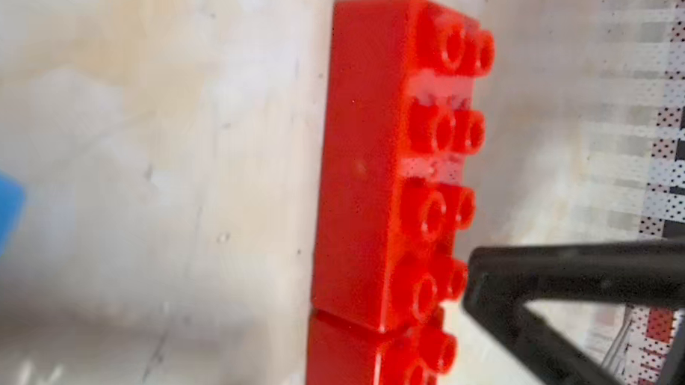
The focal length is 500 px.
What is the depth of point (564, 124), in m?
0.248
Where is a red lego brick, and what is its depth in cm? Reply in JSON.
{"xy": [413, 55], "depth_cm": 9.5}
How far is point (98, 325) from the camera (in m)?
0.076
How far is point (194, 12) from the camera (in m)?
0.079
